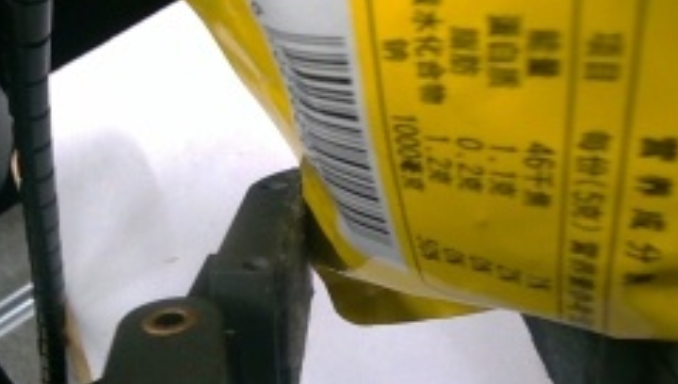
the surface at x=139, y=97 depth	32 cm.
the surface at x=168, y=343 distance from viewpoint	7 cm.
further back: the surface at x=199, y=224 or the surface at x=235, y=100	The surface at x=235, y=100.
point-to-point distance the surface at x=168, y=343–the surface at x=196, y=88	26 cm.
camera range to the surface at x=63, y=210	28 cm.
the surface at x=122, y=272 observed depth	25 cm.
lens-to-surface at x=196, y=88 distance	31 cm.
